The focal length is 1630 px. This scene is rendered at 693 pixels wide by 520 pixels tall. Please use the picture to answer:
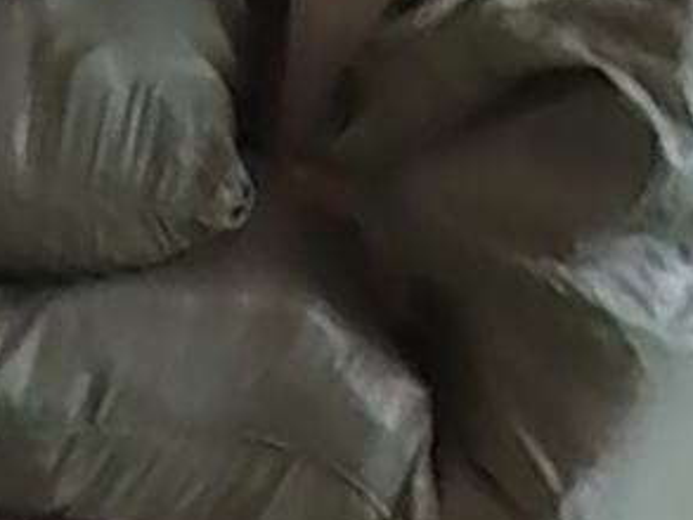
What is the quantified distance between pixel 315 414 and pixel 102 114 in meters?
0.400

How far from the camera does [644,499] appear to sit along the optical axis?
1.747 meters

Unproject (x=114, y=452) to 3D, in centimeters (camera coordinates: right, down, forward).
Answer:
(-25.2, 21.1, 176.6)

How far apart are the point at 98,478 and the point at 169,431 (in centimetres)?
9.7

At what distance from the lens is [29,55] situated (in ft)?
5.289

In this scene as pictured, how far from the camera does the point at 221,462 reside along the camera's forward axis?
179.2 centimetres

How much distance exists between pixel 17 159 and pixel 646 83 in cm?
62.4

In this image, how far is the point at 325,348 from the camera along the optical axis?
176.0cm

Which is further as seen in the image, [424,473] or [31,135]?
[424,473]

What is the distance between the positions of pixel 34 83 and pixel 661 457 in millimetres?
749

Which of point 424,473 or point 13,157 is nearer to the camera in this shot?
point 13,157

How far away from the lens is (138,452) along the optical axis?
5.801 ft

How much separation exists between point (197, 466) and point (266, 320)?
0.594 feet

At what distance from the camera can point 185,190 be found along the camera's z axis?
1.691 meters

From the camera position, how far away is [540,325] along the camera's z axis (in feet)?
5.622

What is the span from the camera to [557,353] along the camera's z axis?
1717 millimetres

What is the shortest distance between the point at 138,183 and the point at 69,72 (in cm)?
14.0

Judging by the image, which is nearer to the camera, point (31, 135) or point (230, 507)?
point (31, 135)

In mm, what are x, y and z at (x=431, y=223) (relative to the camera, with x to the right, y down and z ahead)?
(91, -40, 1782)

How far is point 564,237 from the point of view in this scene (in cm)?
168.3

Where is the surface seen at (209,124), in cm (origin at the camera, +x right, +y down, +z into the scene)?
(-14.1, -14.0, 167.7)
